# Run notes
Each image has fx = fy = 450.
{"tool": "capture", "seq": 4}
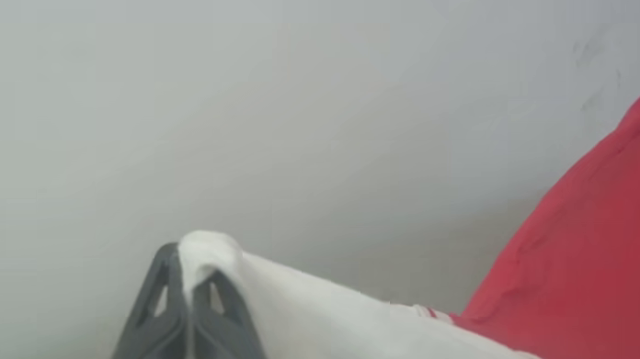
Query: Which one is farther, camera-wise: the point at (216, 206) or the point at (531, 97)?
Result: point at (531, 97)
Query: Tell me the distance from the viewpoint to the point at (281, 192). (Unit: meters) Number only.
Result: 0.598
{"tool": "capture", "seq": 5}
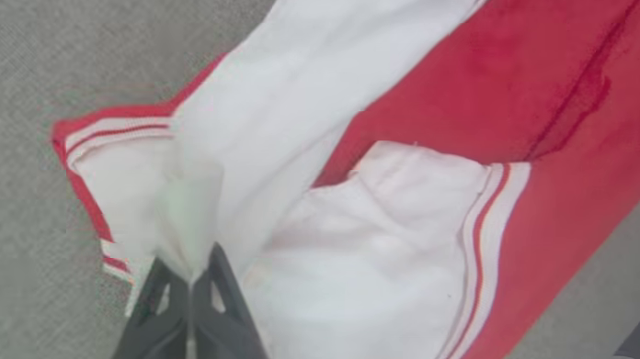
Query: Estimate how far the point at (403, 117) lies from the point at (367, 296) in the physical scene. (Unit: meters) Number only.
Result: 0.088
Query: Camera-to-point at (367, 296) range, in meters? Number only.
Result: 0.193
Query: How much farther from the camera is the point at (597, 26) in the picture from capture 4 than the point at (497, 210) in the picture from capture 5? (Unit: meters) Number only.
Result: 0.500
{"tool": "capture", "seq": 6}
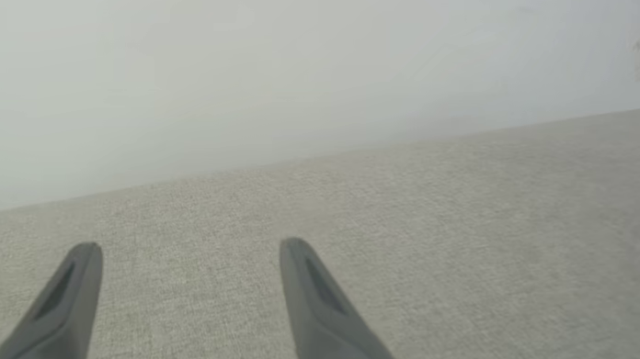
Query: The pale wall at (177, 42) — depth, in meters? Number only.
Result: 0.469
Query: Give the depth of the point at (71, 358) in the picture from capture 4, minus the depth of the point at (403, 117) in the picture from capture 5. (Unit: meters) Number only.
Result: 0.124
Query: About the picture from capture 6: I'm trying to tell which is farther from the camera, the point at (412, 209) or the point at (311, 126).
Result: point at (311, 126)
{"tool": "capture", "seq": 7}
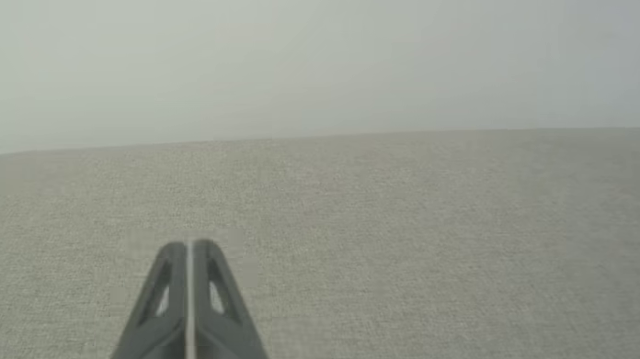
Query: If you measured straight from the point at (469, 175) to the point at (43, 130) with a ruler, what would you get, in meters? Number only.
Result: 0.608
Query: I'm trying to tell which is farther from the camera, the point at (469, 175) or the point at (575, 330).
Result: point at (469, 175)
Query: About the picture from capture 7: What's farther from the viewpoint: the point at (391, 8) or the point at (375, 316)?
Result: point at (391, 8)
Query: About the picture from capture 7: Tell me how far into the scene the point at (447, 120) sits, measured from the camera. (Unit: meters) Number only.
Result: 0.757
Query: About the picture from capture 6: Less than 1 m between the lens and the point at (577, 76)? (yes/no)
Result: yes
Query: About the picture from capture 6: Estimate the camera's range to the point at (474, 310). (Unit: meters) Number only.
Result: 0.212
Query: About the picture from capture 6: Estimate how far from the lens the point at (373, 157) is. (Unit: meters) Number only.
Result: 0.386
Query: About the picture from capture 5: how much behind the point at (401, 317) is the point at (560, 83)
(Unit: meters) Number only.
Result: 0.058
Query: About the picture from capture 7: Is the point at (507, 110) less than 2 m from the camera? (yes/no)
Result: yes
